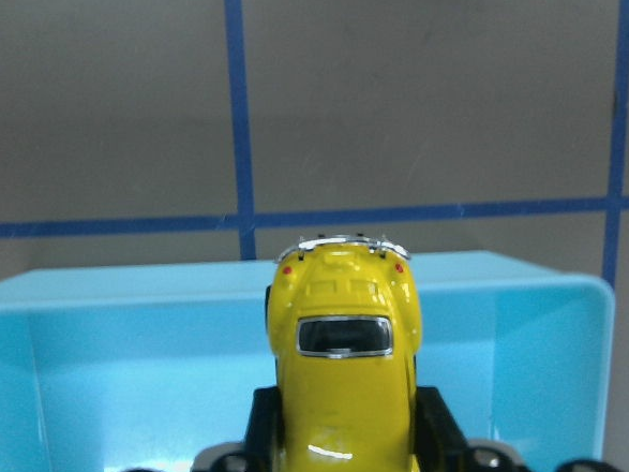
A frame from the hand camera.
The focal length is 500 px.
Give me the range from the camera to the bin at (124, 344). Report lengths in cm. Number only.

31.6

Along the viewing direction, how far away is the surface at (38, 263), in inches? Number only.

12.1

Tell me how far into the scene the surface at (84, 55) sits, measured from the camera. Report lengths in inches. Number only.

11.3

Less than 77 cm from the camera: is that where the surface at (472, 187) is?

Yes

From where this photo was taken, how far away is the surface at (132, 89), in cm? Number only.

29.3

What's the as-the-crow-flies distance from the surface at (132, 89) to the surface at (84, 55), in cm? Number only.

3.3

